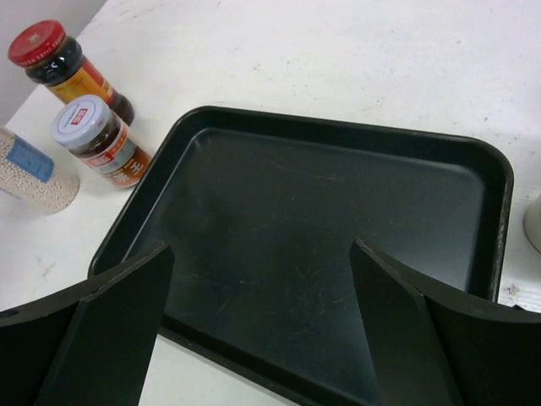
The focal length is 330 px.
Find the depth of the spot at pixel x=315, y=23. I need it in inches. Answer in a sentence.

In this image, the depth of the spot at pixel x=315, y=23 is roughly 17.5 in.

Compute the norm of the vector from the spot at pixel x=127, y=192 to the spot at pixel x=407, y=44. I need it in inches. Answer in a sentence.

As the crow flies, the spot at pixel x=127, y=192 to the spot at pixel x=407, y=44 is 14.6 in.

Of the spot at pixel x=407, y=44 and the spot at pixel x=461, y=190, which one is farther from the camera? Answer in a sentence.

Of the spot at pixel x=461, y=190 and the spot at pixel x=407, y=44, the more distant from the viewpoint is the spot at pixel x=407, y=44.

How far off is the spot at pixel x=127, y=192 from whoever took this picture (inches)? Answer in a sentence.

The scene depth at the spot at pixel x=127, y=192 is 15.6 in.

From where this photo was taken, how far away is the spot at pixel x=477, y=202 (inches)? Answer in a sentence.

The distance from the camera to the spot at pixel x=477, y=202 comes out to 10.8 in.

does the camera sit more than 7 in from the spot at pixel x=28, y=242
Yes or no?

Yes.

